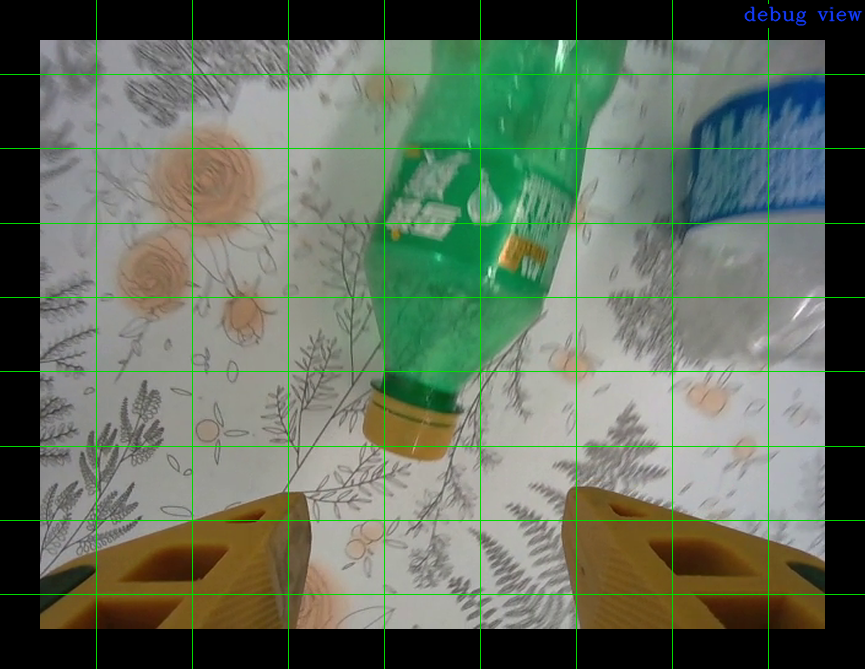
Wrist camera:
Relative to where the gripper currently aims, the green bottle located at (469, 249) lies 0.9 centimetres right and 3.6 centimetres up.
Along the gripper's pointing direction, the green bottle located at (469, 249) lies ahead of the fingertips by 6.0 centimetres.
